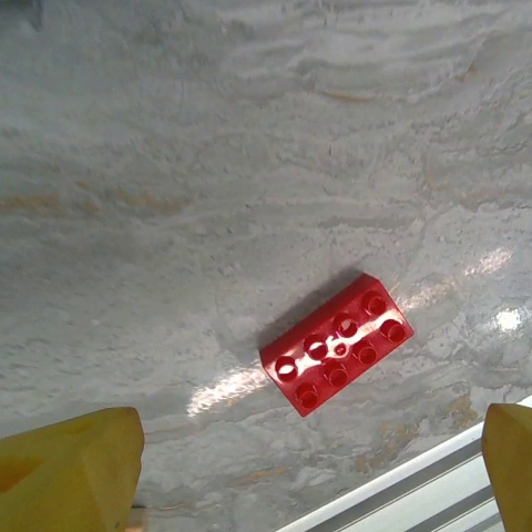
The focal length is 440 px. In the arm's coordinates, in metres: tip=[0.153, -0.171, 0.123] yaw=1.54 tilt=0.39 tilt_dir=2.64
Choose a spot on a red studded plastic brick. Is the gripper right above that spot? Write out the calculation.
Red studded plastic brick: at (359, 326)
Spot straight below the gripper: (266, 317)
Error right in the image ≈ 0.039 m
Error up in the image ≈ -0.002 m
Image right, in the arm's axes = (cos(yaw), sin(yaw)) = (cos(1.54), sin(1.54)) = (0.031, 1.000)
Image up, in the arm's axes = (-sin(yaw), cos(yaw)) = (-1.000, 0.031)
Move = error right * image right + error up * image up = 0.039 * (0.031, 1.000) + (-0.002) * (-1.000, 0.031) = (0.003, 0.039) m
Target = tip + move = (0.153, -0.171) + (0.003, 0.039) = (0.156, -0.132) m
Length of the move = sqrt(0.003^2 + 0.039^2) = 0.039 m
Lined up (within 0.02 m)? 0.039 >= 0.02, so no
